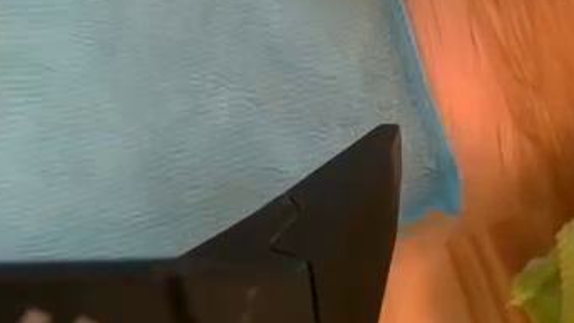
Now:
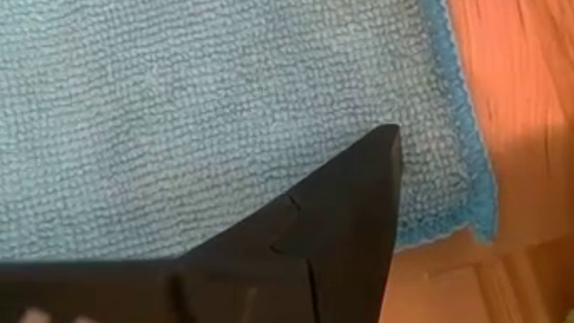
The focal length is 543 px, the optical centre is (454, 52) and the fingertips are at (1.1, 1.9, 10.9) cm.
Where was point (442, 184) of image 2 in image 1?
[416, 176]
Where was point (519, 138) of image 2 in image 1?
[477, 137]
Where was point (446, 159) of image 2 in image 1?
[420, 156]
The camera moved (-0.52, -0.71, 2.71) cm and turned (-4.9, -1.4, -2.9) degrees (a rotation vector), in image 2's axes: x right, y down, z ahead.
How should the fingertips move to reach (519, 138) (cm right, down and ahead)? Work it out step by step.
In image 1: (477, 137)
Lens distortion: small
Without the rotation = (477, 137) rotated by (4.9, 1.4, 2.9) degrees = (487, 91)
Parallax in y = 91 - 138 = -47 px
Pixels from centre = 91 - 52 = 39 px
Depth = (focal length * move down - pixels from centre * move ahead) / parallax = (543 * (-0.71) - 39 * 2.71) / (-47) = (-385.53 - 105.69) / (-47) = -491.22 / (-47) = 10.5 cm
Right of the camera = (x - centre x) * depth / focal length = (519 - 454) * 10.5 / 543 = 1.3 cm
Down from the camera = (y - centre y) * depth / focal length = (138 - 52) * 10.5 / 543 = 1.7 cm
Offset = (right, down, depth) - fingertips = (1.3, 1.7, 10.5) - (1.1, 1.9, 10.9) = (0.2, -0.2, -0.4) cm
If I closed now, would that point be between the fingertips? yes
